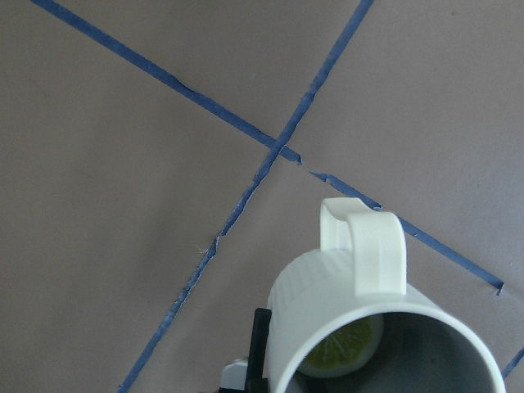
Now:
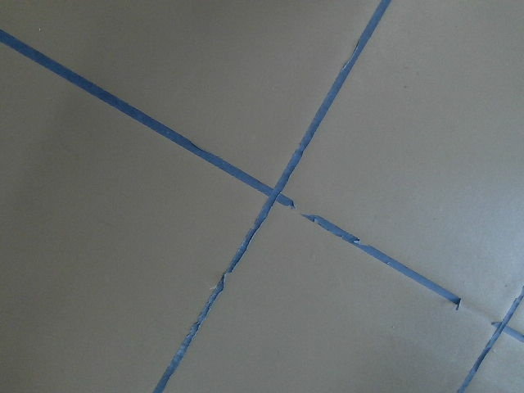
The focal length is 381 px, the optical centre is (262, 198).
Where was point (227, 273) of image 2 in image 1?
[220, 236]
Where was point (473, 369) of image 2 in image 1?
[512, 364]
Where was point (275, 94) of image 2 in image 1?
[281, 21]
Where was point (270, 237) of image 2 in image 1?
[272, 198]
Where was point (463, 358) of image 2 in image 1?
[501, 350]
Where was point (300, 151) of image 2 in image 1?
[310, 95]
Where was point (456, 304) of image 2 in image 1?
[497, 289]
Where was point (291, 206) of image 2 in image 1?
[298, 162]
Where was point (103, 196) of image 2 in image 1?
[78, 141]
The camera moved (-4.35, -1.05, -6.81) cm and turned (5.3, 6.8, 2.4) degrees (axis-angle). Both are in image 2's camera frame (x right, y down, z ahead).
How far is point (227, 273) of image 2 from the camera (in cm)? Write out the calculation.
Match in image 1: (220, 236)
Lens distortion: small
Without the rotation = (220, 236) rotated by (-5.3, -6.8, -2.4) degrees = (175, 276)
Disparity in x = 175 - 227 = -52 px
Pixels from centre = 175 - 262 = -87 px
Depth = (focal length · move right - pixels from centre · move ahead) / disparity = (381 · (-4.35) - (-87) · (-6.81)) / (-52) = (-1657.35 - 592.47) / (-52) = -2249.82 / (-52) = 43.3 cm
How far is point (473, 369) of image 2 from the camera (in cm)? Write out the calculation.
Match in image 1: (512, 364)
Lens distortion: small
Without the rotation = (512, 364) rotated by (-5.3, -6.8, -2.4) degrees = (468, 385)
Disparity in y = 385 - 369 = 16 px
Pixels from centre = 385 - 198 = 187 px
Depth = (focal length · move down - pixels from centre · move ahead) / disparity = (381 · (-1.05) - 187 · (-6.81)) / 16 = (-400.05 - (-1273.47)) / 16 = 873.42 / 16 = 54.6 cm
